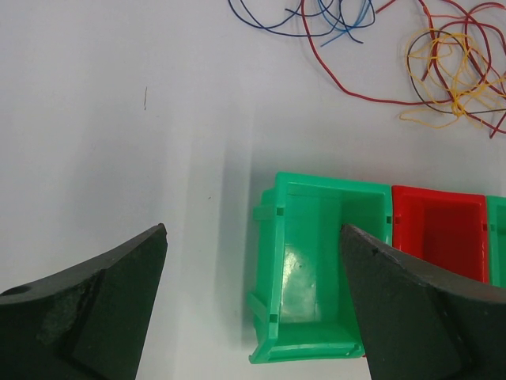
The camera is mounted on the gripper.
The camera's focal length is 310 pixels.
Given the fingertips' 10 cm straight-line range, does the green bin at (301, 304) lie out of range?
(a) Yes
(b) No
a
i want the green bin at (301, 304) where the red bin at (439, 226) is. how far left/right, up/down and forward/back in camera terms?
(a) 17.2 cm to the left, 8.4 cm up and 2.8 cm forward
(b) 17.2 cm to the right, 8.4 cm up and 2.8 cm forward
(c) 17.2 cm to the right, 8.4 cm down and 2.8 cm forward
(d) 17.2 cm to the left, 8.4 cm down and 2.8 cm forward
b
